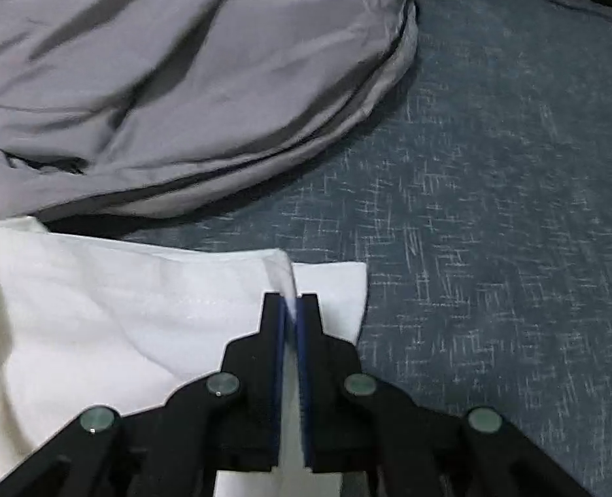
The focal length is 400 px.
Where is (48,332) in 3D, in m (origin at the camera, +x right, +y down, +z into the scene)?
(-0.119, 0.043, 0.158)

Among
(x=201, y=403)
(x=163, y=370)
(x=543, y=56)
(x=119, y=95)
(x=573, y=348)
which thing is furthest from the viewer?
(x=543, y=56)

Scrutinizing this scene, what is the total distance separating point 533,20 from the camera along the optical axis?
37.5cm

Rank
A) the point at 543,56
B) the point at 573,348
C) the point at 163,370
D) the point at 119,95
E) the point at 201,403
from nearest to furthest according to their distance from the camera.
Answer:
1. the point at 201,403
2. the point at 163,370
3. the point at 573,348
4. the point at 119,95
5. the point at 543,56

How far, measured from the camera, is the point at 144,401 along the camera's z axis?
14.7cm

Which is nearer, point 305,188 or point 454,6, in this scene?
point 305,188

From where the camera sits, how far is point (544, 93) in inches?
11.96

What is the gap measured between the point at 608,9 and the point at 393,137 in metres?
0.508

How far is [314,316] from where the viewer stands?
115 millimetres

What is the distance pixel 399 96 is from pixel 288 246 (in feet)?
0.523

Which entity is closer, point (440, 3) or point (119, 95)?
point (119, 95)

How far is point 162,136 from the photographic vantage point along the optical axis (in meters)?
0.223

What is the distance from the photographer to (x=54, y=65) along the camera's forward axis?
0.750 feet

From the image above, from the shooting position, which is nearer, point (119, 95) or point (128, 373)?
point (128, 373)

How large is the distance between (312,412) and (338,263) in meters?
0.125

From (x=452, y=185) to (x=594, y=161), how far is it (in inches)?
5.69

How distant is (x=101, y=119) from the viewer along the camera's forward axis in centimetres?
22.3

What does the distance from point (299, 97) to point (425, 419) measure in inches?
7.94

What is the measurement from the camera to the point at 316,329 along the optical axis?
0.359ft

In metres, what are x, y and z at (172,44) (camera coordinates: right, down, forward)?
(-0.087, -0.131, 0.227)

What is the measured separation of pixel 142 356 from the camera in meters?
0.154

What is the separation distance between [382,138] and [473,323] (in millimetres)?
139

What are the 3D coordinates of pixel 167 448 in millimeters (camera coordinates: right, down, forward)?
(-25, 38, 66)
